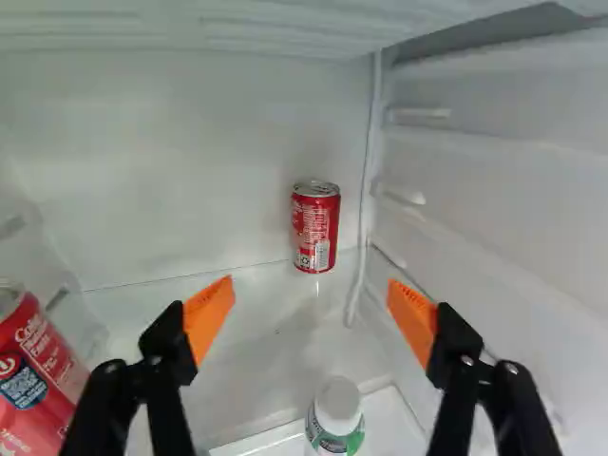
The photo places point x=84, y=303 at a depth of 26.2 cm.
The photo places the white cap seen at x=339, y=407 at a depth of 18.8 cm.
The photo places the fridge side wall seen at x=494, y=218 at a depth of 17.8 cm.
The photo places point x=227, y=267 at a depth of 30.9 cm.
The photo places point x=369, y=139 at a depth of 28.7 cm.
